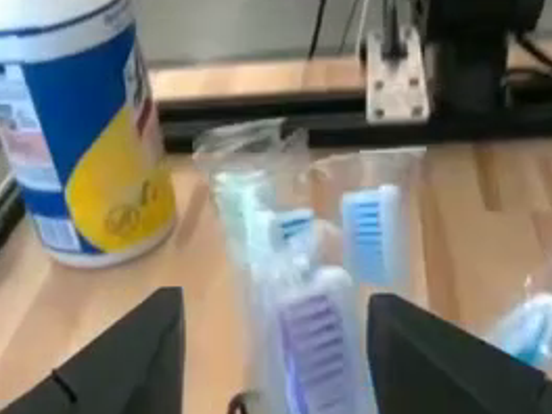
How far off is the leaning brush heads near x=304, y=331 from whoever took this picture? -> 160 millimeters
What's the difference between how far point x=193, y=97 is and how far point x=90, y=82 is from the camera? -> 248 millimeters
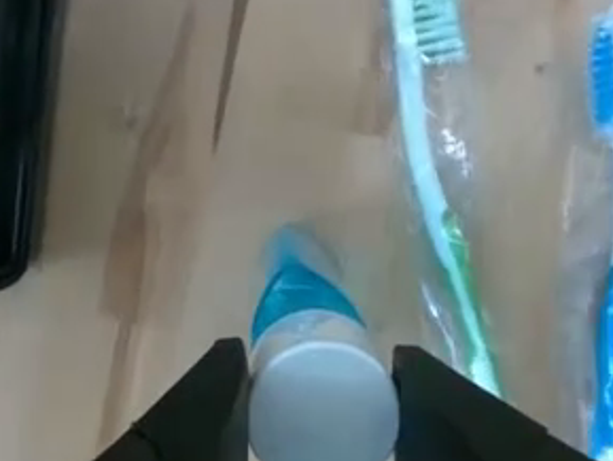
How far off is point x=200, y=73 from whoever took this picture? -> 181 millimeters
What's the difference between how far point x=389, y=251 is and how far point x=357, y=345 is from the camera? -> 89 millimeters
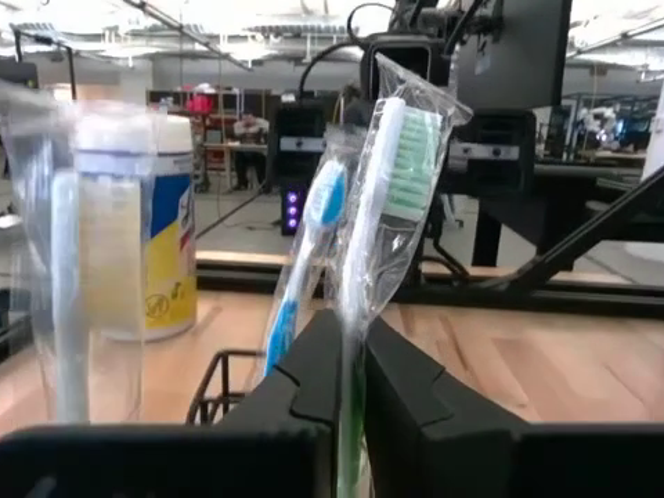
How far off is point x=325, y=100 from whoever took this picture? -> 332 millimeters
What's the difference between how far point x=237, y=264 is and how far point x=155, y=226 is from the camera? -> 214 millimeters
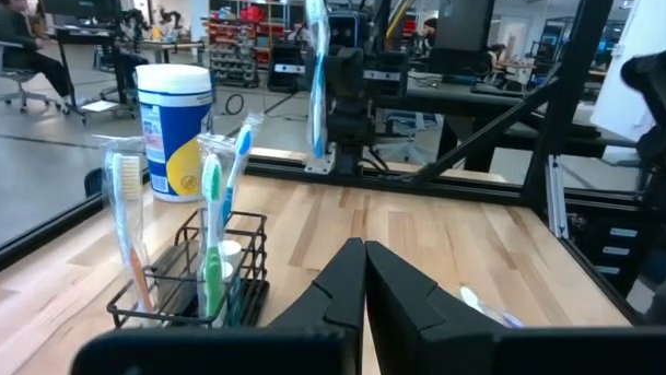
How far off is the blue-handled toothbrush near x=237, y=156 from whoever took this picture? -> 272 millimeters
